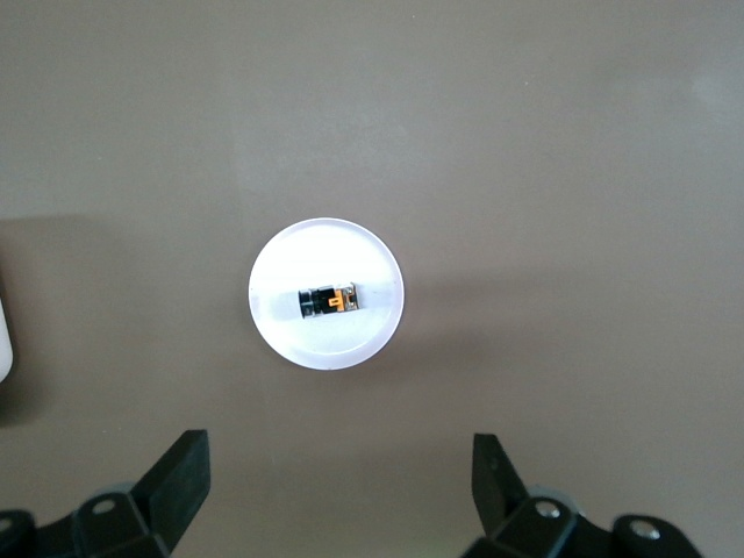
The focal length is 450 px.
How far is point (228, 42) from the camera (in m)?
0.51
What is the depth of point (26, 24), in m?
0.50
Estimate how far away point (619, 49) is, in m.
0.52
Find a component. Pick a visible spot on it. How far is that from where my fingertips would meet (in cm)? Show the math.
Where the fingertips would meet: at (345, 445), depth: about 16.4 cm
Component: at (327, 299), depth: about 52.7 cm
Ahead = object depth - fingertip depth = 52.7 - 16.4 = 36.3 cm
Right of the fingertips: about -4.5 cm
Down from the fingertips: about -3.9 cm
Distance = sqrt(ahead^2 + right^2 + down^2) = sqrt(36.3^2 + (-4.5)^2 + (-3.9)^2) = 36.8 cm
